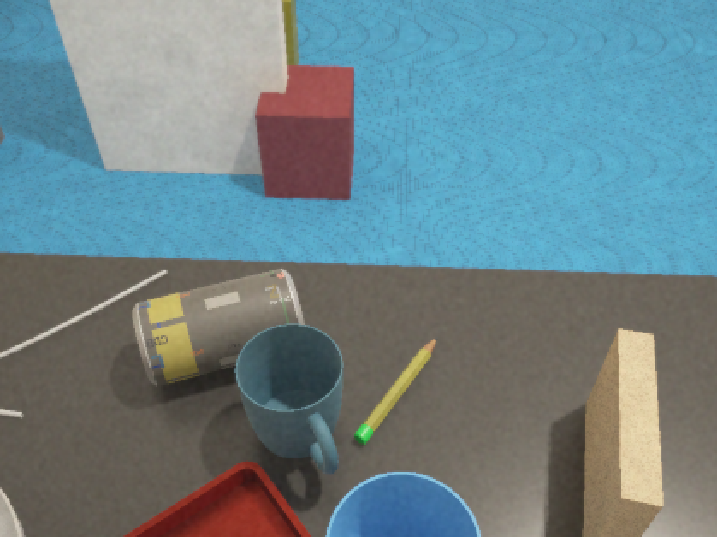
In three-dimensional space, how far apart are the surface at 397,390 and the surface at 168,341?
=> approx. 0.176 meters
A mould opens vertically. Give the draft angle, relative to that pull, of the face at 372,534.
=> approx. 14°
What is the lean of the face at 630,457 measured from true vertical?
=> approx. 89°
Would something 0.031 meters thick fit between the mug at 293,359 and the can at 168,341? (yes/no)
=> no
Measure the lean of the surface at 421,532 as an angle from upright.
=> approx. 14°
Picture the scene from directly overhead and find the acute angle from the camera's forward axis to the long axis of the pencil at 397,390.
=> approx. 34°
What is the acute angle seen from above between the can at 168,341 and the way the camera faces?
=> approx. 71°
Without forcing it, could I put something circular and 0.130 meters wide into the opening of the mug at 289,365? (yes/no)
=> no
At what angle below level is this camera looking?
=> approx. 47°
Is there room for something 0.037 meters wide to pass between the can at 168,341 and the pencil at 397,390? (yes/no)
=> yes
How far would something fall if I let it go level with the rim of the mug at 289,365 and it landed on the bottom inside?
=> approx. 0.073 meters
